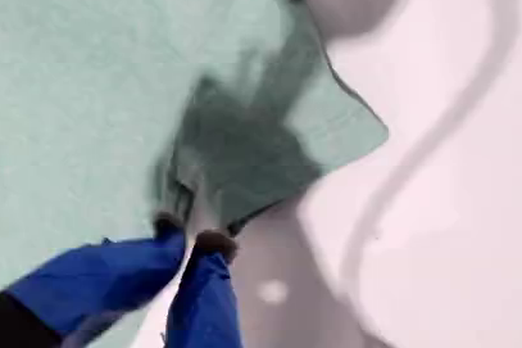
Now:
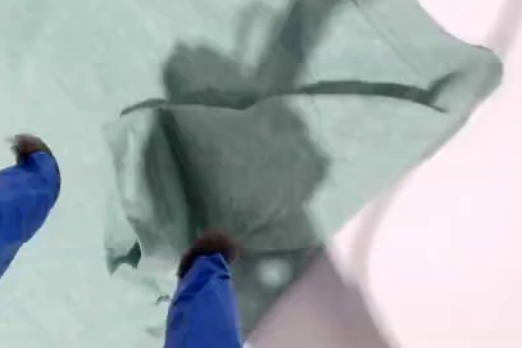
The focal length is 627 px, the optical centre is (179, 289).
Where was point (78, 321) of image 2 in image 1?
out of view
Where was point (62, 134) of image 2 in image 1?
out of view
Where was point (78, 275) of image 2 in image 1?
out of view
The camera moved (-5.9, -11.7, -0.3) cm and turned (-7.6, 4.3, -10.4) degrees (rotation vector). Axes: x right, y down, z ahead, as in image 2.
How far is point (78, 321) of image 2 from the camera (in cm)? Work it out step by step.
In image 1: out of view, so can't triangulate
Depth by eye ≈ 32.3 cm
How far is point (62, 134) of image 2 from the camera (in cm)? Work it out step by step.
In image 1: out of view, so can't triangulate
Depth by eye ≈ 28.6 cm
